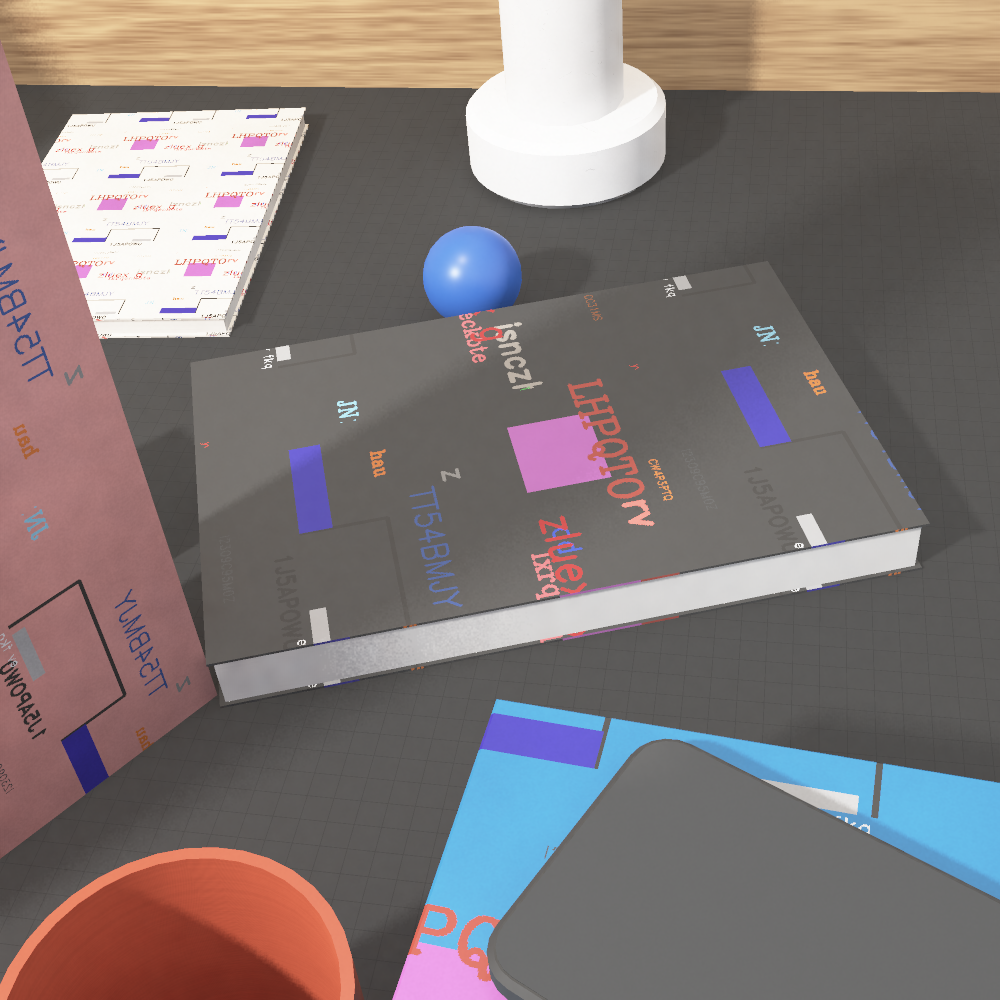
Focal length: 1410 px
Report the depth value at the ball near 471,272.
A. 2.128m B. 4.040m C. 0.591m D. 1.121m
C.
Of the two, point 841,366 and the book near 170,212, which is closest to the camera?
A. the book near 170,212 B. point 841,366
B.
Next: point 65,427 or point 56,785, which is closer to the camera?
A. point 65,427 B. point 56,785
A.
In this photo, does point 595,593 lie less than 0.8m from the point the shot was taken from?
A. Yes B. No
A.
